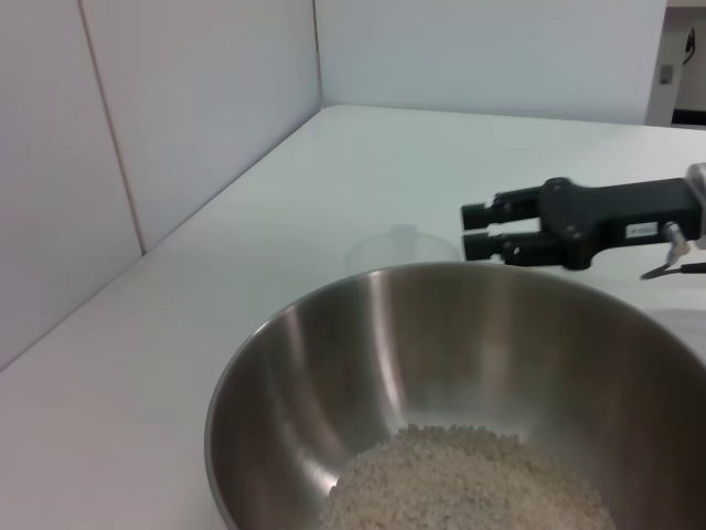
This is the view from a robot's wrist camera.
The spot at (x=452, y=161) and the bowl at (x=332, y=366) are 0.394 m apart.
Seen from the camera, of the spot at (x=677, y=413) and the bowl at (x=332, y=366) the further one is the bowl at (x=332, y=366).
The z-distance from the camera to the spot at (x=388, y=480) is 0.369 m.
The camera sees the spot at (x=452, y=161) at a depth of 0.723 m.
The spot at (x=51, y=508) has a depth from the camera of 0.374 m.
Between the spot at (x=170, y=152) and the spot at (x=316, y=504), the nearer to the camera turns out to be the spot at (x=316, y=504).
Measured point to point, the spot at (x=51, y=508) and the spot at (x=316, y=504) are 0.148 m apart.
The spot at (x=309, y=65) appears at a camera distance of 0.845 m.
